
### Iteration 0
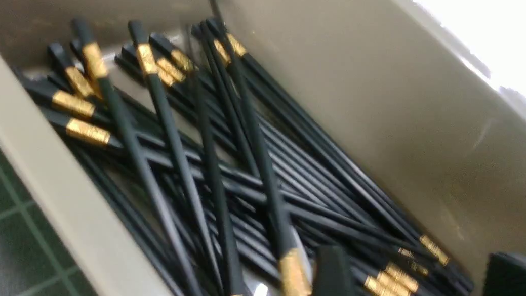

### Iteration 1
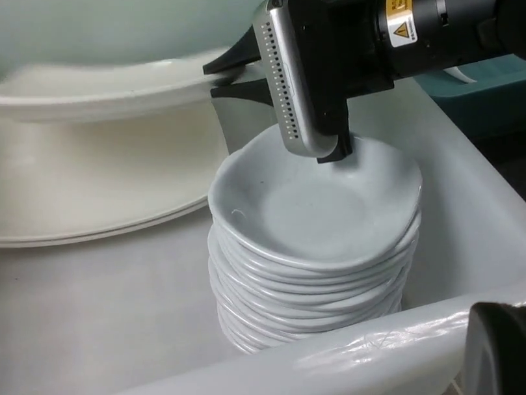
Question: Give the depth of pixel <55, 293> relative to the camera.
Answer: 48.5 centimeters

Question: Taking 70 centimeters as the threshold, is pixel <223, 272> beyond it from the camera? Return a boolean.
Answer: false

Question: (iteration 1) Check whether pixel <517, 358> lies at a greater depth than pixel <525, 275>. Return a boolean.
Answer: false

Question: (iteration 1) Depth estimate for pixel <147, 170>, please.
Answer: 56.0 centimeters

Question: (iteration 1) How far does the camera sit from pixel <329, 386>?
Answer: 26.1 centimeters

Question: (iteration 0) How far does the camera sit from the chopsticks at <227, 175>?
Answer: 23.8 centimeters

